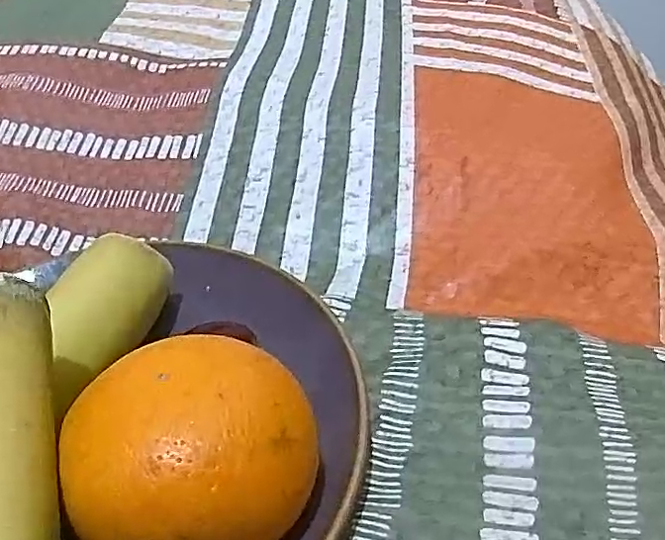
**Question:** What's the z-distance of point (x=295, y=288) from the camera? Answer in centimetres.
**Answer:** 21.0 centimetres.

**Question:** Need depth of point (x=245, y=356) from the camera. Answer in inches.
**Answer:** 5.5 inches.

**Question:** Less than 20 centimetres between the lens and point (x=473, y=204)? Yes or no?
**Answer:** No.

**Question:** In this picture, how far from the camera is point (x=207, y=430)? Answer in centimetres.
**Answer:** 12.1 centimetres.

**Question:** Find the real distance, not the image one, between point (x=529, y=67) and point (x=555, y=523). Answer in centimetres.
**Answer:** 28.7 centimetres.

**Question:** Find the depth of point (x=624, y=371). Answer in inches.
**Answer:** 7.8 inches.

